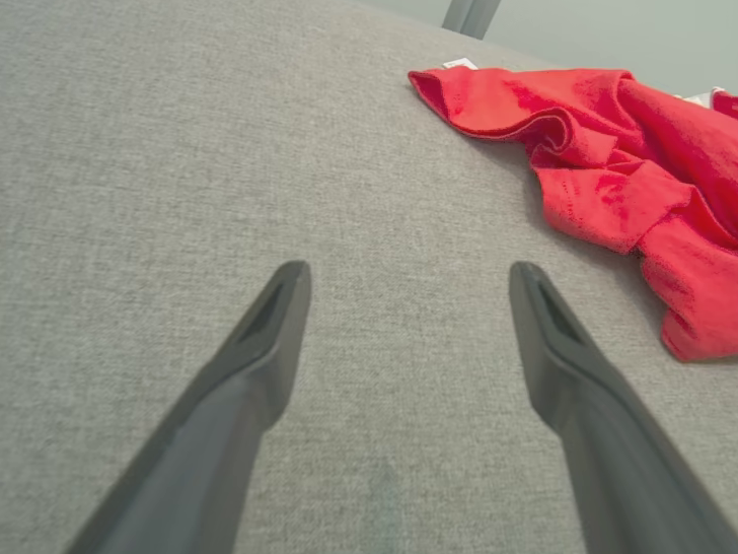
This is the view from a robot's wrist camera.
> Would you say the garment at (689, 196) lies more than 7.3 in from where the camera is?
yep
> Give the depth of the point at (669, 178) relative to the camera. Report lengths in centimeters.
24.1 cm
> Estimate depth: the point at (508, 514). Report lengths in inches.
6.1 in
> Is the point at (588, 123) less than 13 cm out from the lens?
nope
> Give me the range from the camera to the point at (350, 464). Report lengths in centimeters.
14.9 cm
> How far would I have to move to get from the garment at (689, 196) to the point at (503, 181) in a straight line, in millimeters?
92 mm
